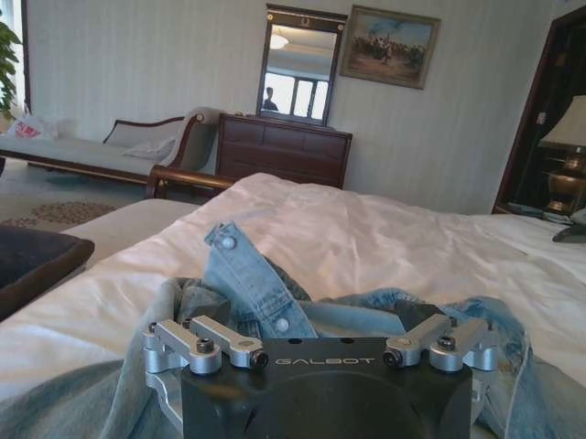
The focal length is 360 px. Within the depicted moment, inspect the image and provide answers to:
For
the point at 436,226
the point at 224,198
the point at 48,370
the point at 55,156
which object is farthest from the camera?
the point at 55,156

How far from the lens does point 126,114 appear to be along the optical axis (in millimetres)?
3666

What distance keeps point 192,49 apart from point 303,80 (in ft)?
3.652

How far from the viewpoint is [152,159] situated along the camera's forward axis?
10.110 feet

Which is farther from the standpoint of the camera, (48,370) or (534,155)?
(534,155)

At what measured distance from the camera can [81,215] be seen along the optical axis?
2.639 m

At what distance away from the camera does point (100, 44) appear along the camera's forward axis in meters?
3.515

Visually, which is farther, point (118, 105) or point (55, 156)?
point (118, 105)

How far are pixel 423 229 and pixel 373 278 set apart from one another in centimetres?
60.8

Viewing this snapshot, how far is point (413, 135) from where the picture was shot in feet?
11.606

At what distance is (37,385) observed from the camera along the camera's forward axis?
32.6 centimetres

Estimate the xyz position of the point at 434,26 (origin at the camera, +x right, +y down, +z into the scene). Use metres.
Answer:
(1.266, -1.795, 3.270)

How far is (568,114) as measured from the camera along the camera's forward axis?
2.203m

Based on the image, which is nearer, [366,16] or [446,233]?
[446,233]

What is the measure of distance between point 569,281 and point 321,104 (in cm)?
293.7

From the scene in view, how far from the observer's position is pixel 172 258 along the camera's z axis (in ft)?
2.155

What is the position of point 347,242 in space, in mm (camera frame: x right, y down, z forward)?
(132, 49, 918)

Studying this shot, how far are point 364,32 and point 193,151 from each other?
1.911 metres

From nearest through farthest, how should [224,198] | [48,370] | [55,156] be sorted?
[48,370]
[224,198]
[55,156]

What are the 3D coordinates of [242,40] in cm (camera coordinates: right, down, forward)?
(-50.6, -174.1, 341.6)

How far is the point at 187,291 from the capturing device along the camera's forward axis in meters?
0.449

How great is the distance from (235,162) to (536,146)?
108.07 inches

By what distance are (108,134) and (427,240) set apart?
11.918 feet
